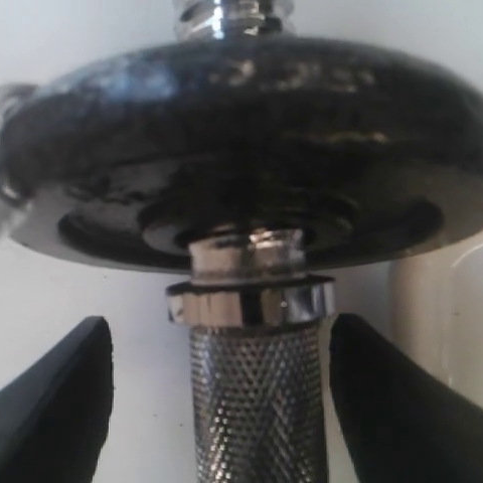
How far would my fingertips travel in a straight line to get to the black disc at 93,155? 7.4 centimetres
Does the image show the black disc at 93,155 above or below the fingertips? above
